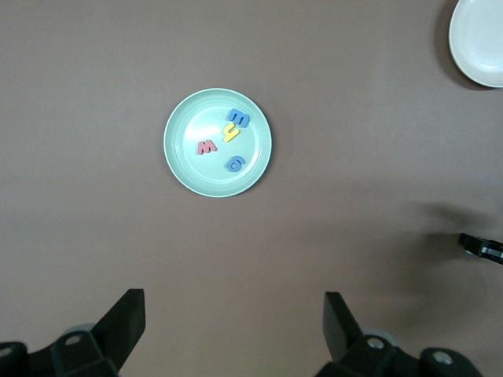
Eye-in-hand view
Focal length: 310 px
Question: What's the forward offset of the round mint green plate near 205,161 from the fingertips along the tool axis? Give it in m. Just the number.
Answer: 0.432

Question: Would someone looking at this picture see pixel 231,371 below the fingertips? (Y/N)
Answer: Y.

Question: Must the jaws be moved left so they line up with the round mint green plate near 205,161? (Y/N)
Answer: Y.

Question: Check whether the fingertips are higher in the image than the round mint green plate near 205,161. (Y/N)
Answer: N.

